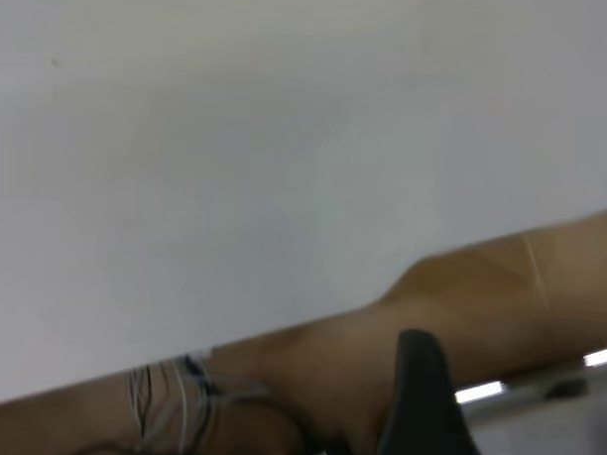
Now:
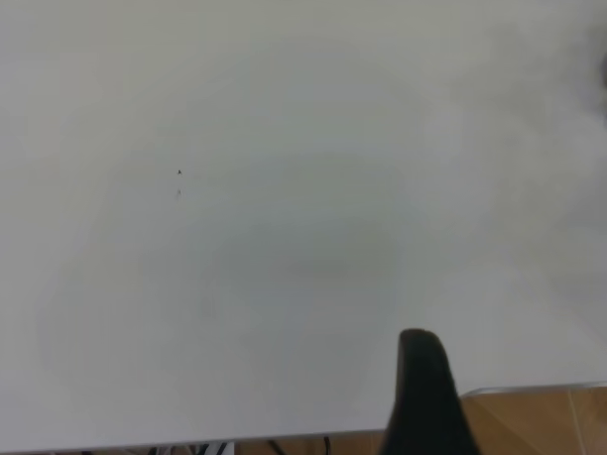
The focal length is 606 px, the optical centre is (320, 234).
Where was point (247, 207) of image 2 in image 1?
[147, 100]
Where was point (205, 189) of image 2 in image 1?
[93, 86]
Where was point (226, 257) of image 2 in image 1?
[137, 163]
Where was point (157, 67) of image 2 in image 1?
out of view
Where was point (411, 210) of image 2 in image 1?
[332, 73]
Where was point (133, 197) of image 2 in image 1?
[10, 110]
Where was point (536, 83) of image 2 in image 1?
out of view
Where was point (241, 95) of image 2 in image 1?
out of view
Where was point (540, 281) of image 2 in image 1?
[478, 130]
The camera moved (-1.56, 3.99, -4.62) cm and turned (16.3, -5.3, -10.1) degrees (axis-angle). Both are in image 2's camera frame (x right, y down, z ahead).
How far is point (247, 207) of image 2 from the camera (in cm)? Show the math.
In image 1: (147, 100)
Lens distortion: small
With the camera's turn undone = (147, 100) rotated by (-16.3, 5.3, 10.1) degrees = (220, 253)
Disparity in y = 253 - 207 = 46 px
Pixels from centre = 253 - 234 = 19 px
Depth = (focal length * move down - pixels from centre * move ahead) / disparity = (606 * 3.99 - 19 * (-4.62)) / 46 = (2417.94 - (-87.78)) / 46 = 2505.72 / 46 = 54.5 cm
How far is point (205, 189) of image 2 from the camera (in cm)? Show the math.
In image 1: (93, 86)
Lens distortion: small
With the camera's turn undone = (93, 86) rotated by (-16.3, 5.3, 10.1) degrees = (174, 232)
Disparity in y = 232 - 189 = 43 px
Pixels from centre = 232 - 234 = -2 px
Depth = (focal length * move down - pixels from centre * move ahead) / disparity = (606 * 3.99 - (-2) * (-4.62)) / 43 = (2417.94 - 9.24) / 43 = 2408.7 / 43 = 56.0 cm
